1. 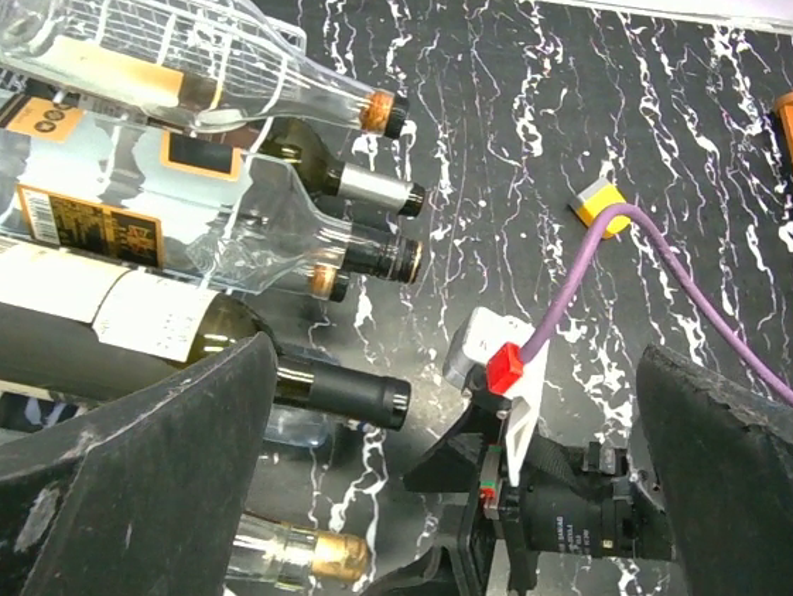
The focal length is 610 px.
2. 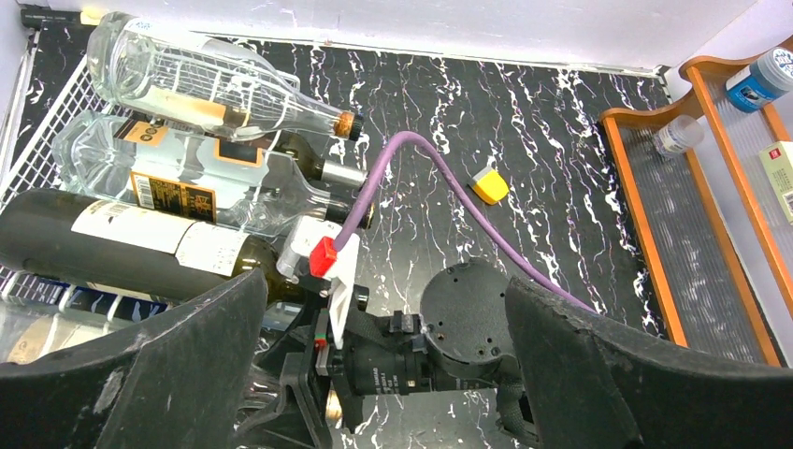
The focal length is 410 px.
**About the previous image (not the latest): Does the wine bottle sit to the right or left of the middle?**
left

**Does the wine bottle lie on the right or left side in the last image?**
left

